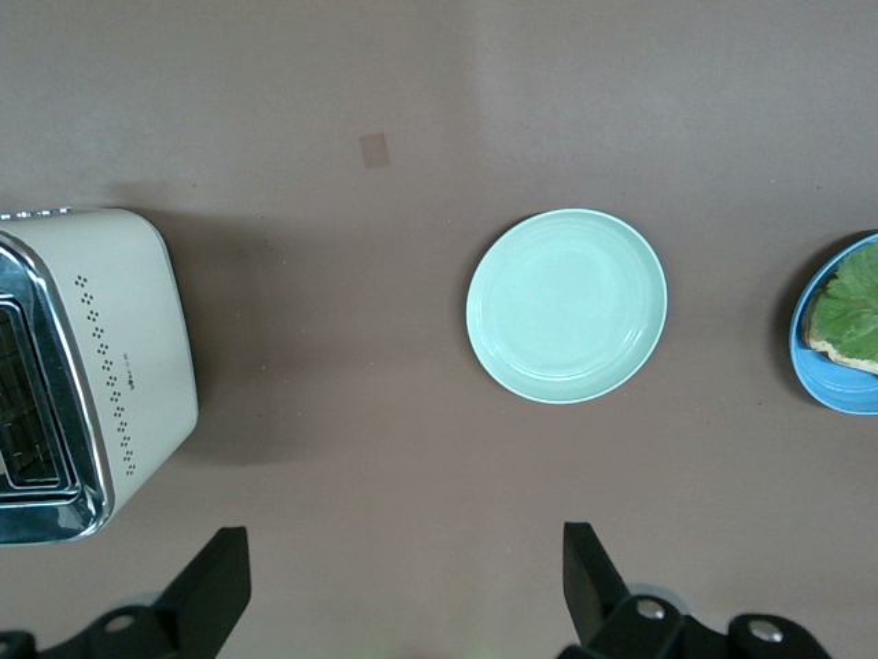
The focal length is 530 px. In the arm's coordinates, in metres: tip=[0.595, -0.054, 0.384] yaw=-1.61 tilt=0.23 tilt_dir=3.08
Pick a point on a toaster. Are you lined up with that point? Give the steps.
Toaster: at (99, 404)
Where the gripper would land: (434, 275)
Offset right in the image ~ -0.250 m
Offset up in the image ~ -0.058 m
Image right, in the arm's axes = (cos(yaw), sin(yaw)) = (cos(-1.61), sin(-1.61)) = (-0.039, -0.999)
Image up, in the arm's axes = (-sin(yaw), cos(yaw)) = (0.999, -0.039)
Move = offset right * image right + offset up * image up = -0.250 * (-0.039, -0.999) + (-0.058) * (0.999, -0.039) = (-0.048, 0.252) m
New position = tip + move = (0.595, -0.054) + (-0.048, 0.252) = (0.547, 0.198) m
Distance to move = sqrt((-0.048)**2 + 0.252**2) = 0.257 m
Lined up (within 0.02 m)? 0.257 >= 0.02, so no
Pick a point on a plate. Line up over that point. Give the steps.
Plate: at (568, 294)
Where the gripper would land: (434, 275)
Offset right in the image ~ 0.135 m
Offset up in the image ~ -0.020 m
Image right, in the arm's axes = (cos(yaw), sin(yaw)) = (cos(-1.61), sin(-1.61)) = (-0.039, -0.999)
Image up, in the arm's axes = (-sin(yaw), cos(yaw)) = (0.999, -0.039)
Move = offset right * image right + offset up * image up = 0.135 * (-0.039, -0.999) + (-0.020) * (0.999, -0.039) = (-0.025, -0.134) m
New position = tip + move = (0.595, -0.054) + (-0.025, -0.134) = (0.570, -0.188) m
Distance to move = sqrt((-0.025)**2 + (-0.134)**2) = 0.136 m
Lined up before the move (within 0.02 m)? 0.136 >= 0.02, so no
